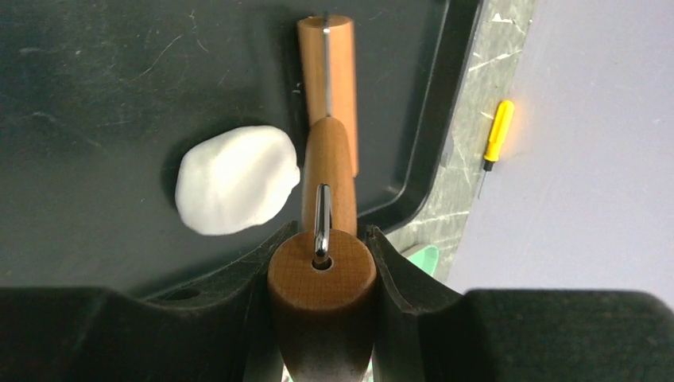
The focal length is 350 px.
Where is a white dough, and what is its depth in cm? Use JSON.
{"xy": [239, 171], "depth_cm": 20.8}
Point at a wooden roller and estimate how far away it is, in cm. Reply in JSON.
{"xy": [321, 296], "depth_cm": 8.8}
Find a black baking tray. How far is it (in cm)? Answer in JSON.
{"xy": [134, 76], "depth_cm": 15.6}
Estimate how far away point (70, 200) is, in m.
0.160
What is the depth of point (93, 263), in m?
0.179
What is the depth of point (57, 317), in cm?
3.2
